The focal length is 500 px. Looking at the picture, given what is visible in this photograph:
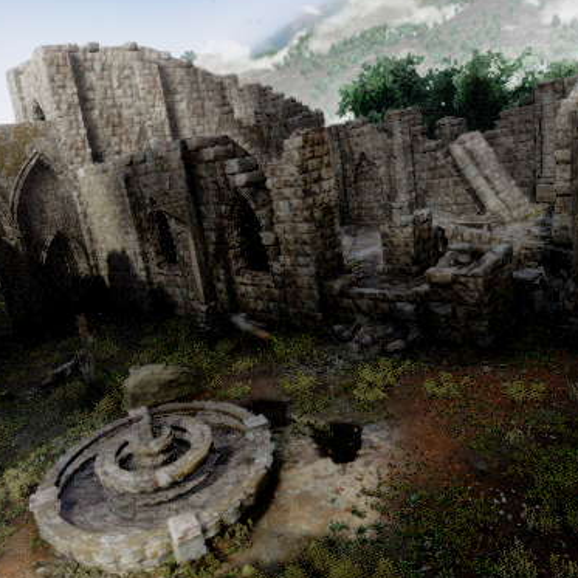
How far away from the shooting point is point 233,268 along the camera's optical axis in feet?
57.3

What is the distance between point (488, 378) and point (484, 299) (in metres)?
1.72

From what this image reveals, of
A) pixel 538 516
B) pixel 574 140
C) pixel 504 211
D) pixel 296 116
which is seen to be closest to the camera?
pixel 538 516

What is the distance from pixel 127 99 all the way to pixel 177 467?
917 inches

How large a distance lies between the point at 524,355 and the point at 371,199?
2019 centimetres

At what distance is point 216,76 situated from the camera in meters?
29.8

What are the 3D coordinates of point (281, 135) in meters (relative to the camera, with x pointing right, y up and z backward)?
(-0.65, 10.25, -32.88)

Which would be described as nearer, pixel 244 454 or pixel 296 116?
pixel 244 454

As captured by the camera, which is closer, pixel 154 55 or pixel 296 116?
pixel 154 55

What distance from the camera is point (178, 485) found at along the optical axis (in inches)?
319

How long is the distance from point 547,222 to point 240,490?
798 inches

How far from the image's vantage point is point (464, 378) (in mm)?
10372

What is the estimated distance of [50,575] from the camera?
275 inches

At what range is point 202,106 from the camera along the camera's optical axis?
29.4m

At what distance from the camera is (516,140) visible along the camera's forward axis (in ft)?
93.5

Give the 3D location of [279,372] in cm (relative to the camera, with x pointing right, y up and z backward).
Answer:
(-29, -206, -1249)

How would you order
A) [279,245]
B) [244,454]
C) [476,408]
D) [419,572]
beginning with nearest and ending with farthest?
[419,572]
[244,454]
[476,408]
[279,245]

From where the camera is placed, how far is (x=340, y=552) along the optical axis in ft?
22.2

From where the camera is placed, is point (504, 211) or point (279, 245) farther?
point (504, 211)

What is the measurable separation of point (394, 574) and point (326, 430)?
343cm

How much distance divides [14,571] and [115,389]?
5767mm

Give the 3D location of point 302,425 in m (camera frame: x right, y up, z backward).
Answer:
(0.22, -2.63, -9.83)

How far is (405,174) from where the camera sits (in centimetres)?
2744
